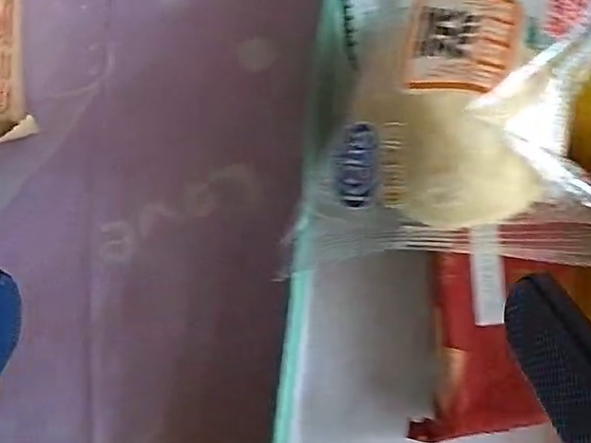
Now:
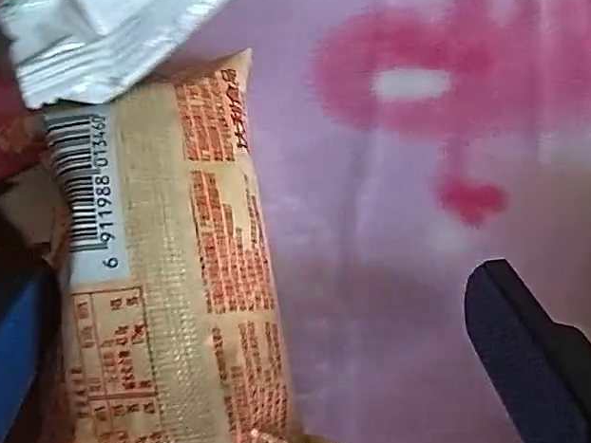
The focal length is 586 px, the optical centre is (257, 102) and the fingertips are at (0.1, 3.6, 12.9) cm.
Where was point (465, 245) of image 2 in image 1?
out of view
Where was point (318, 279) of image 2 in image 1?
[93, 25]
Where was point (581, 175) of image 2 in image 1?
out of view
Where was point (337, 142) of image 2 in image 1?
out of view
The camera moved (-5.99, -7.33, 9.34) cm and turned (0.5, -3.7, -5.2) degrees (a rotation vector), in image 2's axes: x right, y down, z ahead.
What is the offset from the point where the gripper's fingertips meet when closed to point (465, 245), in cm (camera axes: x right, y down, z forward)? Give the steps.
Match in image 1: out of view, so can't triangulate
Depth by eye ≈ 12.9 cm
Right of the camera ≈ 4.9 cm
Down from the camera ≈ 3.4 cm
From the fingertips = (right, down, depth) - fingertips = (4.9, 3.4, 12.9) - (0.1, 3.6, 12.9) = (4.8, -0.2, 0.0) cm
Between the fingers? maybe
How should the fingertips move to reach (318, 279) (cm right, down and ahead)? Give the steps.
Match in image 1: (93, 25)
Lens distortion: small
Corrected for the turn = (93, 25) rotated by (-0.5, 3.7, 5.2) degrees = (140, 19)
Shift in y = 19 - 279 = -260 px
Pixels from centre = 19 - 102 = -83 px
Depth = (focal length · move down - pixels from centre · move ahead) / shift = (586 · (-7.33) - (-83) · 9.34) / (-260) = (-4295.38 - (-775.22)) / (-260) = -3520.16 / (-260) = 13.5 cm
Right of the camera ≈ 1.5 cm
Down from the camera ≈ 4.2 cm
From the fingertips = (right, down, depth) - fingertips = (1.5, 4.2, 13.5) - (0.1, 3.6, 12.9) = (1.4, 0.6, 0.6) cm
Between the fingers? yes
